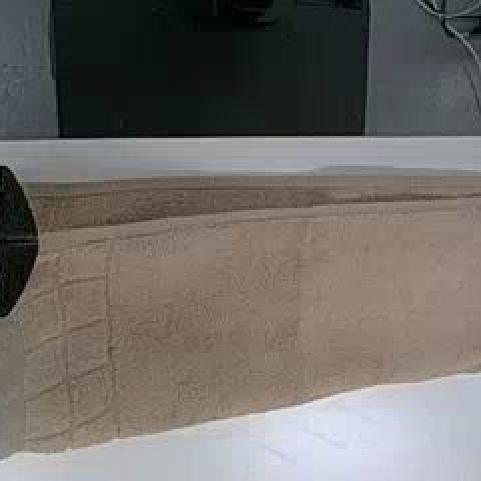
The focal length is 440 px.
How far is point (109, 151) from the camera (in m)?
0.28
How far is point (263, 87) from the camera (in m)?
0.79
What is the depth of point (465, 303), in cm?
38.5
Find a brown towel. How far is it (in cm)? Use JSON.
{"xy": [195, 317], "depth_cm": 30.8}
